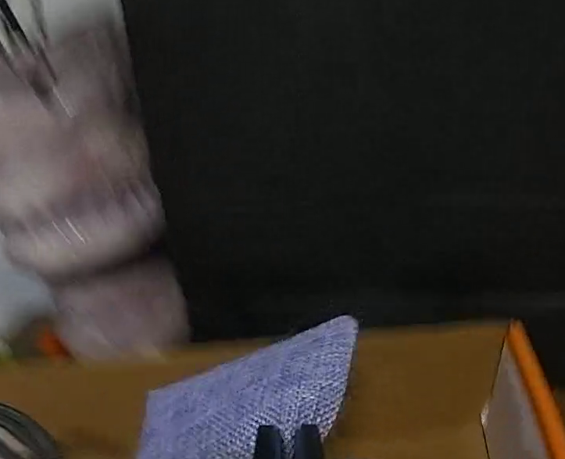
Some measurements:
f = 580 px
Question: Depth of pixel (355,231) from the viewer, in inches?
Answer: Estimated at 12 inches.

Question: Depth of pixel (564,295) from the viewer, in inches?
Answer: Estimated at 11 inches.

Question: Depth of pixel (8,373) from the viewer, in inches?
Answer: Estimated at 12 inches.

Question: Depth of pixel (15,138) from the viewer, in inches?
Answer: Estimated at 12 inches.

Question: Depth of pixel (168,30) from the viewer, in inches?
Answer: Estimated at 11 inches.

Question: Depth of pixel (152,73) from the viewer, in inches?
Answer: Estimated at 12 inches.

